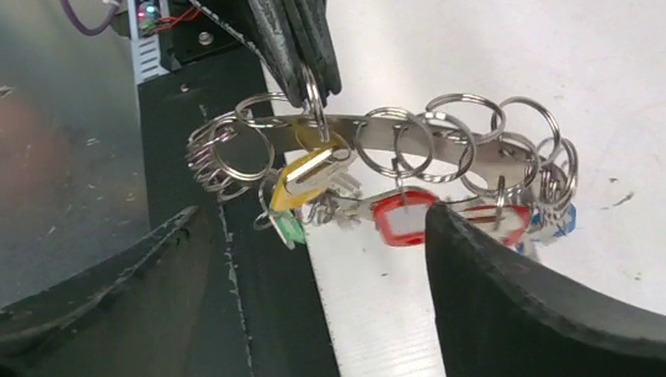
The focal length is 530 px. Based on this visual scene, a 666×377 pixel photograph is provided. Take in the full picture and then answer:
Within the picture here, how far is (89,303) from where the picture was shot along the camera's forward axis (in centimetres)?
8.1

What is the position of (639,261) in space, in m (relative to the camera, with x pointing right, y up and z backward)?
(0.209, -0.049, -0.369)

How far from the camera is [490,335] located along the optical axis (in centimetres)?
9.5

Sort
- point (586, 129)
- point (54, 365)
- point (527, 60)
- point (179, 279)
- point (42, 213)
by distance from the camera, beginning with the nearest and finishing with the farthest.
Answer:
point (54, 365) < point (179, 279) < point (586, 129) < point (527, 60) < point (42, 213)

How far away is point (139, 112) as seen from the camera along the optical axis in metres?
0.502

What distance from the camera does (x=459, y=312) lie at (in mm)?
116

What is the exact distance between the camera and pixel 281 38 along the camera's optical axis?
5.37 inches

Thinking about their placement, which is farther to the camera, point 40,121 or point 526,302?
point 40,121

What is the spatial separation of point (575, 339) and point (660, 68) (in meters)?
0.438

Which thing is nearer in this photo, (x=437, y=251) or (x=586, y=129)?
(x=437, y=251)

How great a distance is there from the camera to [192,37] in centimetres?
51.8

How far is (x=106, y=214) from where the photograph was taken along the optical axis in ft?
1.532

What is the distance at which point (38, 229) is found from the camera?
47.6 cm

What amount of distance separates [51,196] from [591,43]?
497 mm

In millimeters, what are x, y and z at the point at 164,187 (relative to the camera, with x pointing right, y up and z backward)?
(-149, 1, -465)

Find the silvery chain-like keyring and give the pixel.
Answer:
[414, 129]

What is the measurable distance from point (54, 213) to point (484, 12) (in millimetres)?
430

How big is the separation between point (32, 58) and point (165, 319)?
22.33 inches
